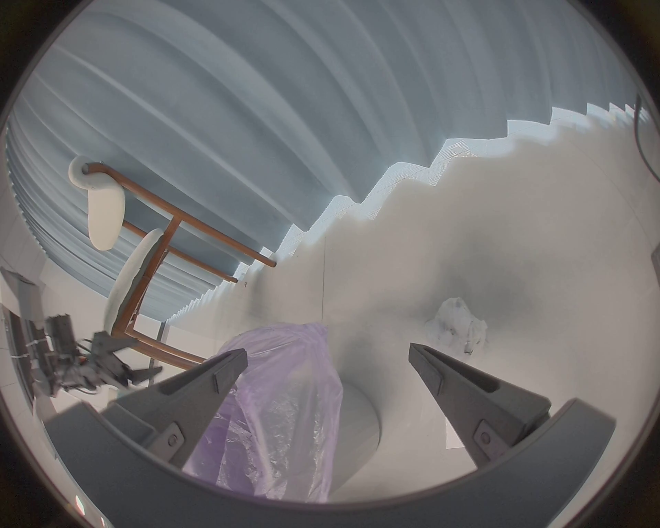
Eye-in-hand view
(1) Depth estimate for the point at (x=418, y=168), please. (Unit: centimetres) Roughly is fine. Digits only.
Solution: 46
(2) Need depth of the point at (x=315, y=136) from the camera. (Unit: centimetres) Roughly is fine. Digits only.
Solution: 33
(3) Between the point at (x=240, y=202) and the point at (x=315, y=136), what's the distance? (Unit: centimetres) Roughly is fine. Digits only.
Solution: 34
(4) How far back from the lens is the point at (x=310, y=284)? (Unit: centimetres) Roughly is fine. Digits only.
Solution: 52
(5) Need depth of the point at (x=240, y=202) from the camera. (Unit: centimetres) Roughly is fine. Digits only.
Solution: 54
(6) Next, the distance between the point at (x=418, y=168) and the point at (x=377, y=251). (Unit: centimetres) Roughly is fine. Digits only.
Solution: 30
(7) In this picture, how far from the camera is the point at (x=243, y=298)? (Unit: centimetres) Roughly is fine. Digits only.
Solution: 75
